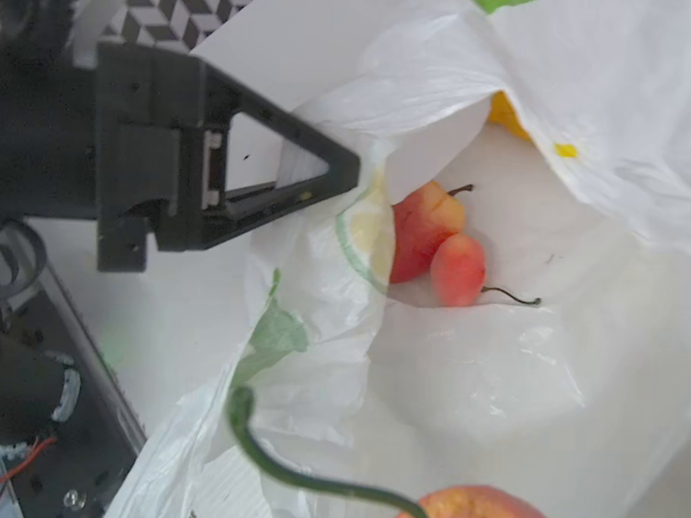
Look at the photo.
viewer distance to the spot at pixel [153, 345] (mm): 399
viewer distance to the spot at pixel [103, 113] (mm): 170
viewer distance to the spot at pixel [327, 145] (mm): 205
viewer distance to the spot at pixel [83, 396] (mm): 390
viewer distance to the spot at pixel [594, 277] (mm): 311
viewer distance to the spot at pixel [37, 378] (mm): 373
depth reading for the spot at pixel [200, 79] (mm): 179
